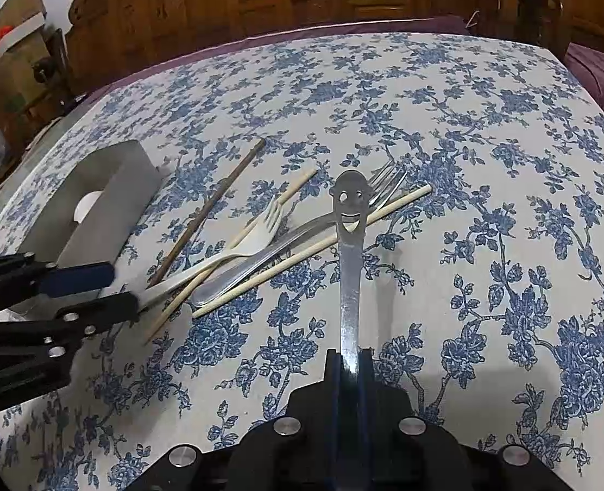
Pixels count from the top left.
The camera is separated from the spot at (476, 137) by 27.2 centimetres.
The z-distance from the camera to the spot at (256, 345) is 19.5 centimetres.
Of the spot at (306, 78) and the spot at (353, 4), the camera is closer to the spot at (306, 78).
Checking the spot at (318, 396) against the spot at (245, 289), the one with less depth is the spot at (318, 396).
